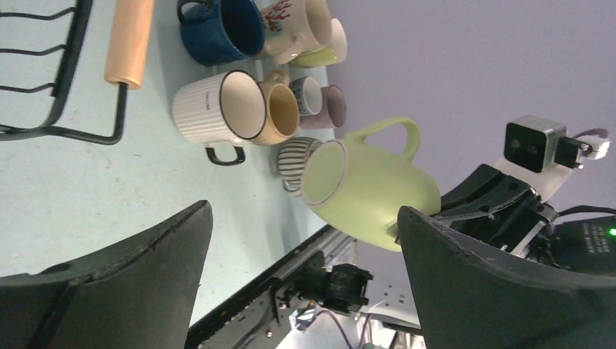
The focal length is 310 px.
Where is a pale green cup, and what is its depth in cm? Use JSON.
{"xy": [362, 181], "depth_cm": 23.0}
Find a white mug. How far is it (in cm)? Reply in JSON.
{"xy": [296, 18], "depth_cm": 46.8}
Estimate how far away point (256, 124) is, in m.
0.426
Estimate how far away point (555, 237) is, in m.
0.293
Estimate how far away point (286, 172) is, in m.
0.588
